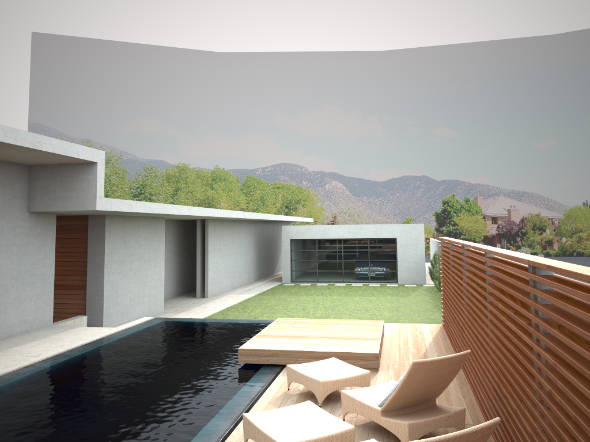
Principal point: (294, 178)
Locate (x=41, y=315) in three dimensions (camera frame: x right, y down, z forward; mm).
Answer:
(-5126, 2784, 10308)

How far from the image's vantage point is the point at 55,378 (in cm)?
680

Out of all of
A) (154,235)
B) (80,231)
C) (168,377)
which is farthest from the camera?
(154,235)

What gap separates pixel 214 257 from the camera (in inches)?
787

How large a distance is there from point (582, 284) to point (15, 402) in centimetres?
610

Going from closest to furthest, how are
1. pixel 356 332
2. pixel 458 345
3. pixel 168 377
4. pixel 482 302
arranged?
pixel 482 302
pixel 168 377
pixel 458 345
pixel 356 332

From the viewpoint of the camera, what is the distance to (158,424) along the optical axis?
515cm

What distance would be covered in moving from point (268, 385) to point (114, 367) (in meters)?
2.41

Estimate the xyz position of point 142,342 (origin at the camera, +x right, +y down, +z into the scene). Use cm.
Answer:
(-268, 289, 893)

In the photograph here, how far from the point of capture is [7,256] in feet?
31.0

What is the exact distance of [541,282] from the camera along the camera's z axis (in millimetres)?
2924

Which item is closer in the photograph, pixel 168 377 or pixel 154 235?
pixel 168 377

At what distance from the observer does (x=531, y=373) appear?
11.1 feet

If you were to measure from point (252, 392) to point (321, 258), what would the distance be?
61.3 ft

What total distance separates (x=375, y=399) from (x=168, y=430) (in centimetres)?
206

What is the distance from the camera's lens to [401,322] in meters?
13.8

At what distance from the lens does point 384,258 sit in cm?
2407

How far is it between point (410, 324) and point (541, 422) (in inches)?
292

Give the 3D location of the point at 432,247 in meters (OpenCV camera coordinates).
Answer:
(9.14, 4.61, 33.73)

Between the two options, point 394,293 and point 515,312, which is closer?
point 515,312

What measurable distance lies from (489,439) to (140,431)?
331 centimetres

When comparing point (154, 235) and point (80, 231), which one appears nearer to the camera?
point (80, 231)

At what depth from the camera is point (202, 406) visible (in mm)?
5681
